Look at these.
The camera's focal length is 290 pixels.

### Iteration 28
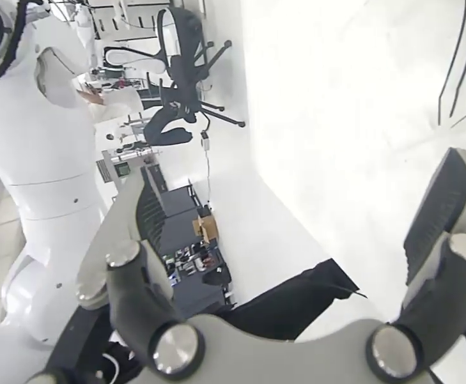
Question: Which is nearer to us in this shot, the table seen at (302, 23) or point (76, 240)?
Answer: the table seen at (302, 23)


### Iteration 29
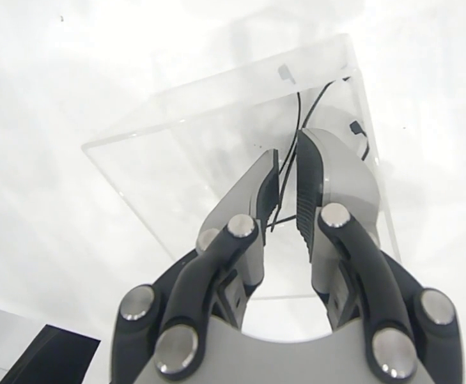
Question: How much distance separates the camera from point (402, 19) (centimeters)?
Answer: about 8.1 cm

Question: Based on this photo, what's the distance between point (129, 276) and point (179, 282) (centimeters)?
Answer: about 18.6 cm

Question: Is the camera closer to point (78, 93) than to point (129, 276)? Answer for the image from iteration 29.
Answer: yes

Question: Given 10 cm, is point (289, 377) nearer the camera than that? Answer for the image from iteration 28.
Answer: yes


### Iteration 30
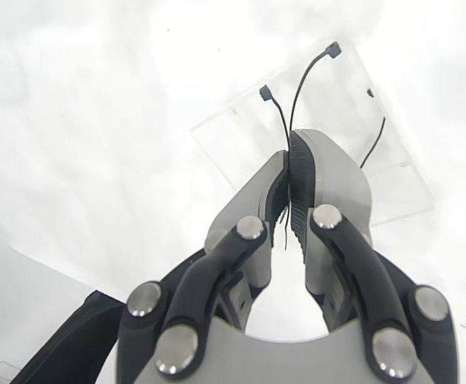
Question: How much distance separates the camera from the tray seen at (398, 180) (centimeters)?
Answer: about 16.1 cm

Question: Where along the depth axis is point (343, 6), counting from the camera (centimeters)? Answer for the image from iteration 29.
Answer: about 8.5 cm

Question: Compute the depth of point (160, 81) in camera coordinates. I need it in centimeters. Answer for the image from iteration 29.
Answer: about 12.7 cm

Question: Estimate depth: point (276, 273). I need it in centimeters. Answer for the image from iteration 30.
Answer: about 25.5 cm

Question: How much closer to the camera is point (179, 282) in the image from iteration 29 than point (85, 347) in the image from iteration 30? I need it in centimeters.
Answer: 80.0 cm

